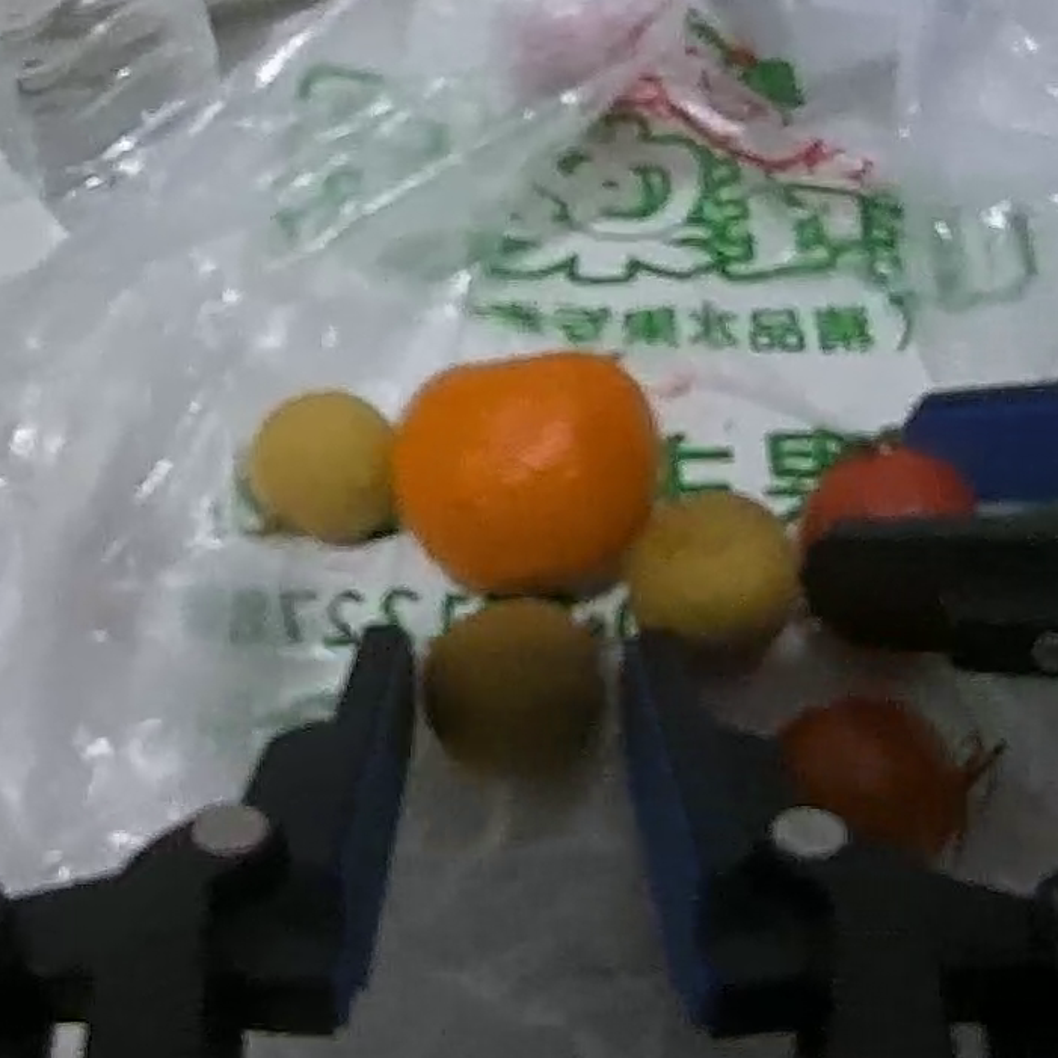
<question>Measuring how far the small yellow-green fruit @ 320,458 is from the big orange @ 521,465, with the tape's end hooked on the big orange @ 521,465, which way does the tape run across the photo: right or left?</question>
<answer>Left.</answer>
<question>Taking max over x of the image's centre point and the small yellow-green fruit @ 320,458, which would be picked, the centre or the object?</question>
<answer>The centre.</answer>
